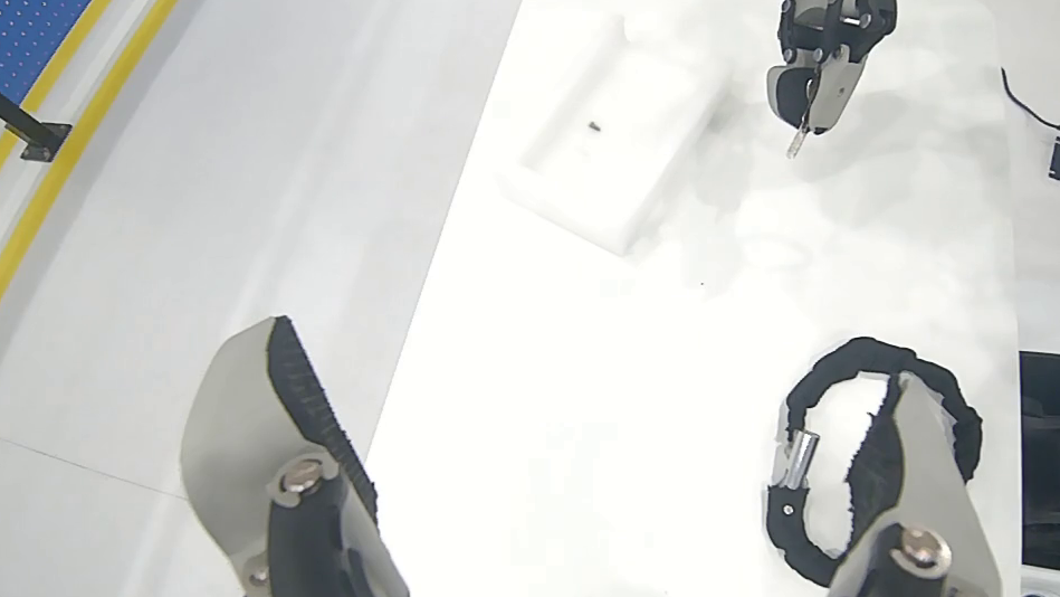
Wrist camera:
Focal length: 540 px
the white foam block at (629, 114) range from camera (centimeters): 60.4
